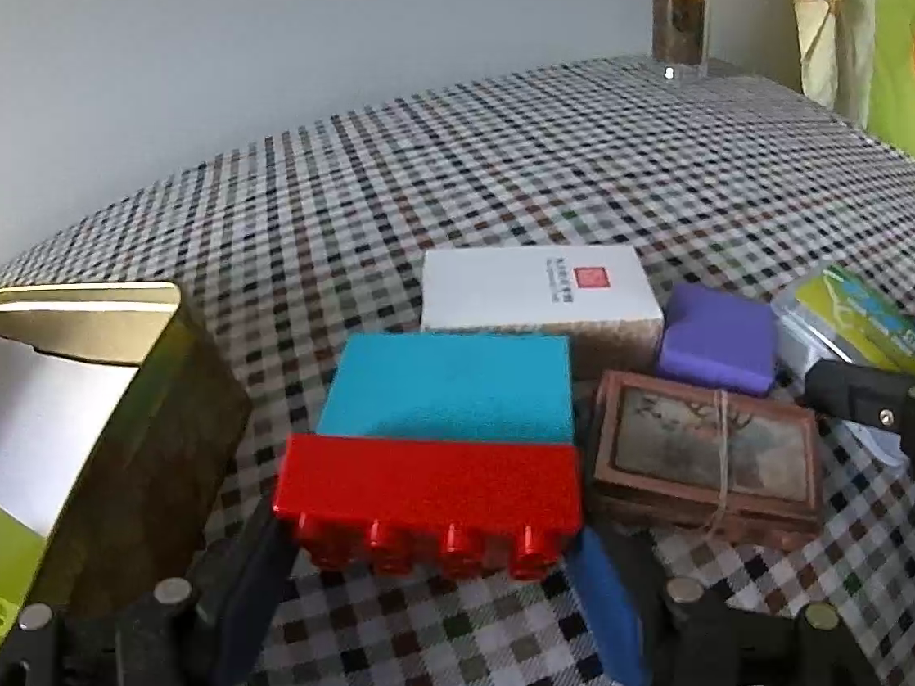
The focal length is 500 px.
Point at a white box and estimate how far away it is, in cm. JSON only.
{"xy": [595, 297], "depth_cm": 14.3}
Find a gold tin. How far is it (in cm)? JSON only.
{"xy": [131, 519], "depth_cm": 10.4}
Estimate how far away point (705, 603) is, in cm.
6.6
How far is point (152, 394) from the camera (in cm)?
11.4
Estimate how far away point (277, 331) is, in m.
0.189
